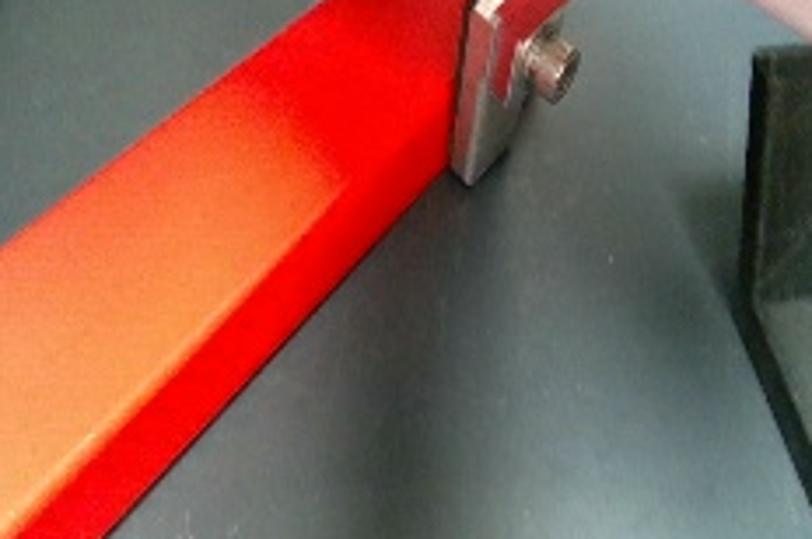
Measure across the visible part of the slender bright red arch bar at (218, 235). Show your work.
Physical size ≈ 5.4 cm
Endpoints: (128, 151), (305, 316)
Apparent size = √((305 - 128)² + (316 - 151)²) = 242 px
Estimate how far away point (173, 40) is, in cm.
16.6
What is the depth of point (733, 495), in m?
0.105
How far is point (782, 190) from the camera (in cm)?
11.4
